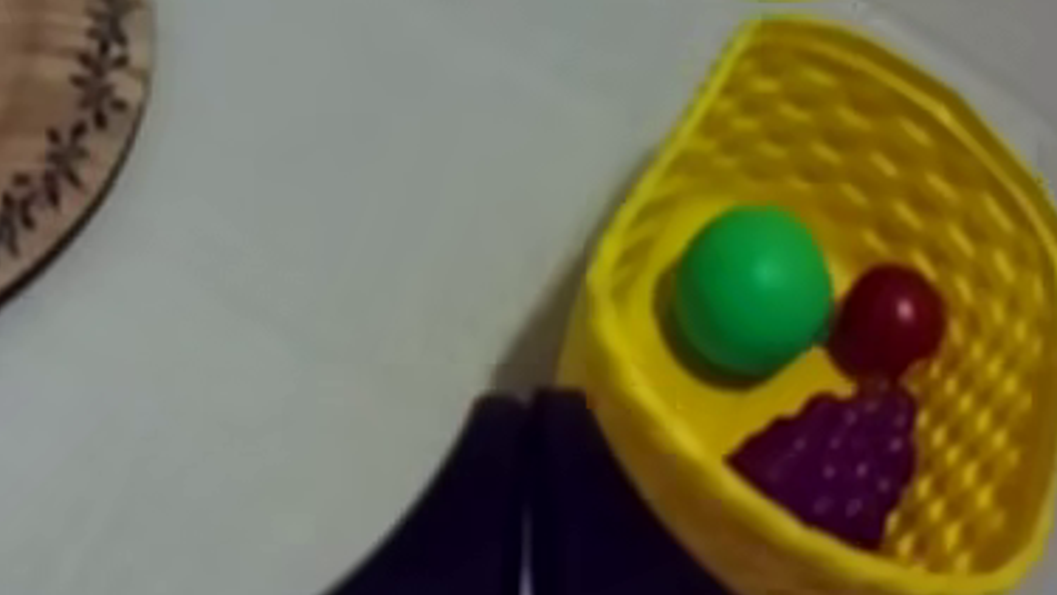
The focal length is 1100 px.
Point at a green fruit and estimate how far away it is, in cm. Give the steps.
Position in the image: (751, 291)
Edges: (751, 204), (751, 379)
Size in pixels = 379 - 204 = 175 px
Physical size ≈ 6.9 cm
Distance = focal length · physical size / size in pixels = 1100 · 6.9 / 175 = 43.4 cm
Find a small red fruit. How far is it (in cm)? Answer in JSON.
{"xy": [889, 320], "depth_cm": 44.1}
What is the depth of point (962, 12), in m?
0.628
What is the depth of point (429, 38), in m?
0.486
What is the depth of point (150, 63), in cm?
40.9
